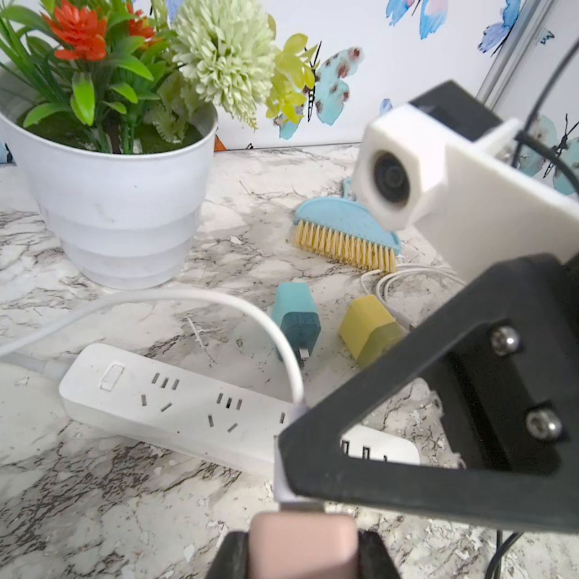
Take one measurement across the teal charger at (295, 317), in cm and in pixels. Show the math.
Real size ≈ 5.5 cm
Edges: (282, 283), (310, 353)
Size in the image = √((310 − 282)² + (353 − 283)²) = 75 px
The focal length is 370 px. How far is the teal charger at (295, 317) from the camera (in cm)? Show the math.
Distance from the camera = focal length × real size ÷ size in the image = 370 × 5.5 ÷ 75 = 27.1 cm
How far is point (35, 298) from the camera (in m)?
0.271
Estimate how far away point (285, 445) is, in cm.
8.5
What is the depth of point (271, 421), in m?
0.232
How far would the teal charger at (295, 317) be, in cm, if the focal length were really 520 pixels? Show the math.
Distance from the camera = focal length × real size ÷ size in the image = 520 × 5.5 ÷ 75 = 38.1 cm
